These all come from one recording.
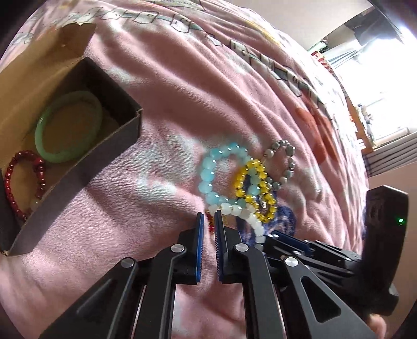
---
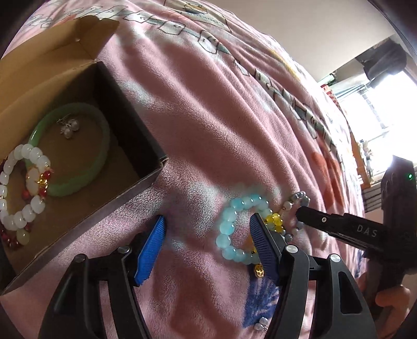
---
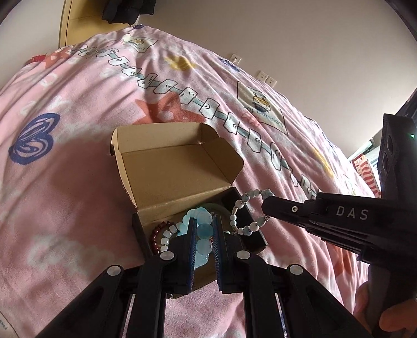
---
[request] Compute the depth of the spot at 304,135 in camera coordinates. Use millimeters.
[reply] The spot at 304,135 sits about 502 mm away.
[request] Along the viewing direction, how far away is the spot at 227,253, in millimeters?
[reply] The camera is 77 mm from the spot at 227,253.
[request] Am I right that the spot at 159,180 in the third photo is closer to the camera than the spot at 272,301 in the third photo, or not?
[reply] no
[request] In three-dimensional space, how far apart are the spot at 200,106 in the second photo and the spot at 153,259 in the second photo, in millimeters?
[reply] Looks like 122 mm.
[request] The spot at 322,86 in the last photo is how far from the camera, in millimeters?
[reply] 1202 mm from the camera.
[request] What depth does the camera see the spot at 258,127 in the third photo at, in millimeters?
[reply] 411 mm.
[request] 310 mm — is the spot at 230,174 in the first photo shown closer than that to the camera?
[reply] yes
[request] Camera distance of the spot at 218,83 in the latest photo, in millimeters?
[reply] The spot at 218,83 in the latest photo sits about 481 mm away.
